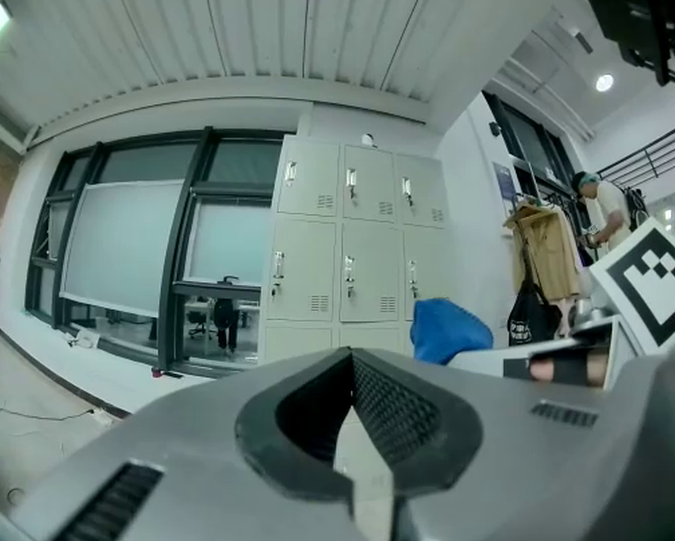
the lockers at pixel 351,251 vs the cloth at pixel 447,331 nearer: The cloth.
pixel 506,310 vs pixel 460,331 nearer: Pixel 460,331.
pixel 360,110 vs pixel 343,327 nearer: Pixel 343,327.
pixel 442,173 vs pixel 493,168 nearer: Pixel 442,173.
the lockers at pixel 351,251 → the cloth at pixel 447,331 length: 74.8 cm.
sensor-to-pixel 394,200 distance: 93.5 cm.
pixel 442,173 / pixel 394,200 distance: 40.0 cm.
